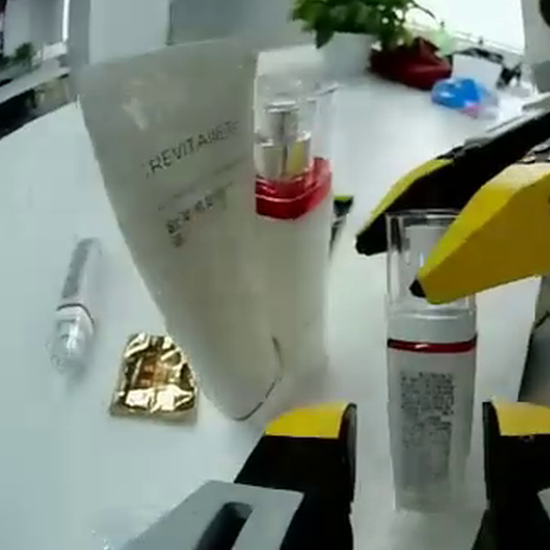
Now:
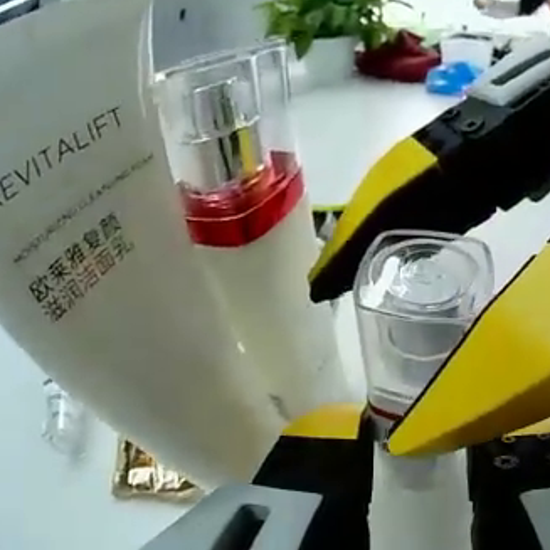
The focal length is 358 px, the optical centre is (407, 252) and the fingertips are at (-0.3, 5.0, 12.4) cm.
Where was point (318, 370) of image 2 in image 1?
[306, 324]
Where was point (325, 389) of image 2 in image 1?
[309, 342]
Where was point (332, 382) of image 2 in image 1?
[314, 337]
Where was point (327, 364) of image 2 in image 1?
[313, 321]
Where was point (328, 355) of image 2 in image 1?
[315, 315]
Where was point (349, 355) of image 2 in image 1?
[332, 316]
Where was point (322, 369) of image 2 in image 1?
[309, 324]
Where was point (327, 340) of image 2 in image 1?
[317, 302]
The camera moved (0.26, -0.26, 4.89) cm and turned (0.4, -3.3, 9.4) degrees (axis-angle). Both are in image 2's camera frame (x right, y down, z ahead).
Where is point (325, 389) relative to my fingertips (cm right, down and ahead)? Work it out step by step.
Match in image 1: (309, 342)
Lens distortion: too large to triangulate
Depth by eye ≈ 14.1 cm
Right of the camera ≈ -3.5 cm
Down from the camera ≈ 5.8 cm
Offset = (right, down, depth) - fingertips = (-3.5, 5.8, 14.1) - (-0.3, 5.0, 12.4) = (-3.2, 0.8, 1.7) cm
Is that point where the fingertips would close? no
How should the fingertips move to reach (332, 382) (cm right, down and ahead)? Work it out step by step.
Match in image 1: (314, 337)
Lens distortion: too large to triangulate
Depth by eye ≈ 14.6 cm
Right of the camera ≈ -3.3 cm
Down from the camera ≈ 5.7 cm
Offset = (right, down, depth) - fingertips = (-3.3, 5.7, 14.6) - (-0.3, 5.0, 12.4) = (-3.0, 0.7, 2.2) cm
Is that point where the fingertips would close? no
